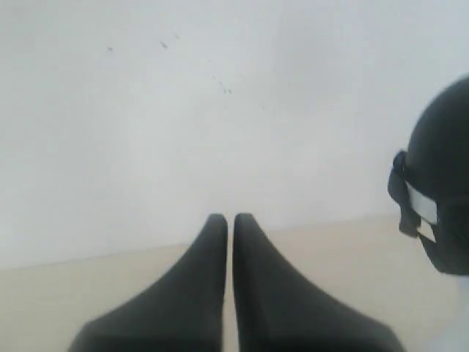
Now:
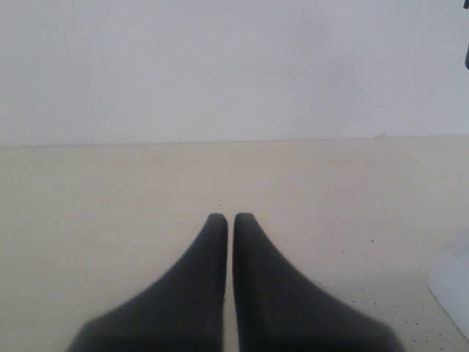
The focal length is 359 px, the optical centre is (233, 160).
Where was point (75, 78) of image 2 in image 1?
[100, 200]
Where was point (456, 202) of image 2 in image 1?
[430, 284]
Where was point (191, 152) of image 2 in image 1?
hidden
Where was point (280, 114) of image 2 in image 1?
[275, 206]
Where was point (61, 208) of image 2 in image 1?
hidden
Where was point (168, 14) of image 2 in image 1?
[174, 143]
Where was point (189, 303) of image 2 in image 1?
on the gripper
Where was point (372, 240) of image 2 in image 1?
hidden
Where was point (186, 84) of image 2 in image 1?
[193, 193]
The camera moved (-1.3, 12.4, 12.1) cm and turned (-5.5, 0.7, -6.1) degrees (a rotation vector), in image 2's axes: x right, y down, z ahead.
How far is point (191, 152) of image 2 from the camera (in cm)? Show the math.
In image 1: hidden, so can't triangulate
Depth by eye ≈ 67.3 cm
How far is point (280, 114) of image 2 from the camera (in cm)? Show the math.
In image 1: (275, 206)
Lens distortion: small
Corrected for the turn = (275, 206) rotated by (5.5, -0.7, 6.1) degrees = (267, 175)
Parallax in y = 175 - 114 = 61 px
Pixels from centre = 175 - 160 = 15 px
Depth = (focal length × move down - pixels from centre × move ahead) / parallax = (359 × 12.4 - 15 × 12.1) / 61 = (4451.6 - 181.5) / 61 = 4270.1 / 61 = 70.0 cm
